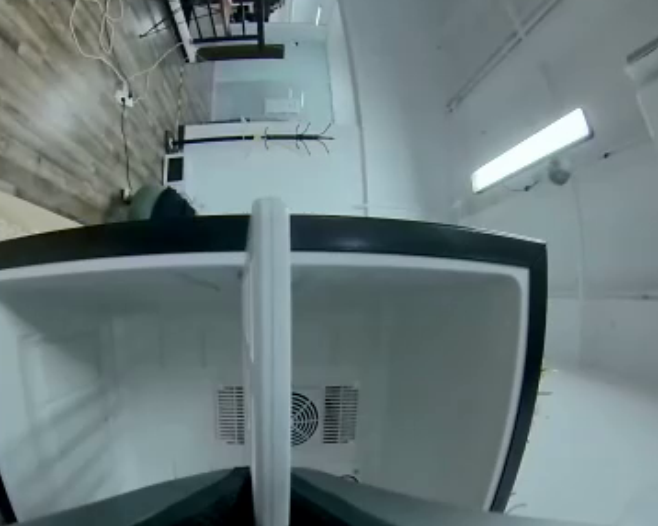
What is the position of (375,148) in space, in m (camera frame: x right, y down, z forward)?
(0.560, -1.320, 3.289)

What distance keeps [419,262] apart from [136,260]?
172 mm

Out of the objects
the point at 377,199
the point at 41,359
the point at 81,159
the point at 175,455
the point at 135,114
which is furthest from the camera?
the point at 377,199

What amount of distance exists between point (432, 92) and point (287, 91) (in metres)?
1.823

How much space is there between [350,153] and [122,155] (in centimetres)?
232.4

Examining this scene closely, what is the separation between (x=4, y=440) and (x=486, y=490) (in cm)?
41.0

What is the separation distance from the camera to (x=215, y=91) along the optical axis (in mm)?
3142

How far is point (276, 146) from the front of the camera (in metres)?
3.087

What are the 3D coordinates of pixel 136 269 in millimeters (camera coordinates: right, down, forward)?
(-113, -1, 142)

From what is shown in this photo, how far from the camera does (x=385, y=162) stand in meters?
3.293

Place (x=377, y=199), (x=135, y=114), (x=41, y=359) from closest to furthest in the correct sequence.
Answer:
(x=41, y=359) → (x=135, y=114) → (x=377, y=199)

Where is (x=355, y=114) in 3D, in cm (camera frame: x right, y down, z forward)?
(36.1, -174.5, 330.6)

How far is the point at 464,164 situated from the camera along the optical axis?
324.0cm

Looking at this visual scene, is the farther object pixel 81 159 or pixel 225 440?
pixel 81 159

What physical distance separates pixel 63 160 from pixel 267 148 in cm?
222.1

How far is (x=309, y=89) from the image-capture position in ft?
10.995

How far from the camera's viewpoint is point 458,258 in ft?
0.608

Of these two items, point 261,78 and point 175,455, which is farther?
point 261,78

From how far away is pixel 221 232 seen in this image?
0.152 metres

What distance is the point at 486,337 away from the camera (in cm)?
21.4

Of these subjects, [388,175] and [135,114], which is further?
[388,175]

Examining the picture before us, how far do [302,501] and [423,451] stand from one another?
0.258 metres

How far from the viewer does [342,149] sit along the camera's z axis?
322.2 cm
